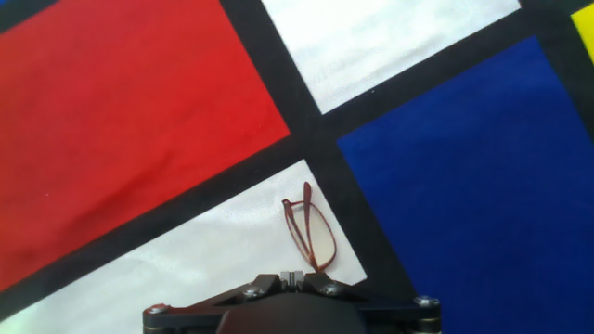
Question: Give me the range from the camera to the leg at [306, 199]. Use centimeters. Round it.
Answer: 30

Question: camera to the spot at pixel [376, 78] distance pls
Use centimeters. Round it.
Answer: 30

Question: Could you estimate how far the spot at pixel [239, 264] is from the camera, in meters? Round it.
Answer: 0.31

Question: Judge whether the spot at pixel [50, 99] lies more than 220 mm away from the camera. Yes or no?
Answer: yes

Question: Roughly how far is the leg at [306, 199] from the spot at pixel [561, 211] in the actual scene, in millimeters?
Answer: 180

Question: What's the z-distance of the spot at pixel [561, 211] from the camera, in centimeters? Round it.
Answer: 30

